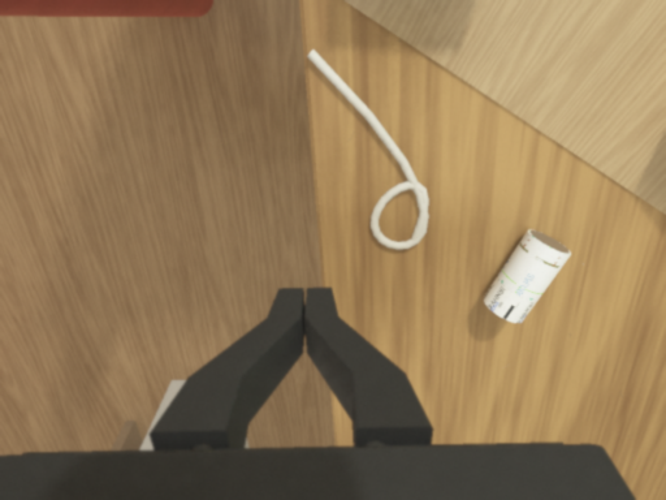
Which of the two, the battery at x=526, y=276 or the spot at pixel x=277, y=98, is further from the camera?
Looks like the spot at pixel x=277, y=98.
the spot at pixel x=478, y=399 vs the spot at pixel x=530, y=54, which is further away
The spot at pixel x=478, y=399 sits farther back.
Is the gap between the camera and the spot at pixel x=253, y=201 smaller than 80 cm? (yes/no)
No
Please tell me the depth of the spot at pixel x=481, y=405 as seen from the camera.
The spot at pixel x=481, y=405 sits about 33.3 cm away.
